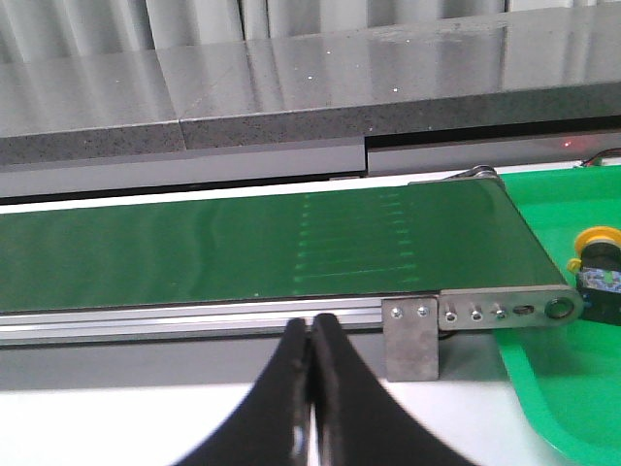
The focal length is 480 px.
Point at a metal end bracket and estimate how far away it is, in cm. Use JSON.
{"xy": [412, 336], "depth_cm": 30.2}
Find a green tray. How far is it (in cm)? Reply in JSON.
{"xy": [568, 389], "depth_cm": 29.8}
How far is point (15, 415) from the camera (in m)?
0.334
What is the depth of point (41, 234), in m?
0.413
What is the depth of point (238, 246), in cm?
36.1
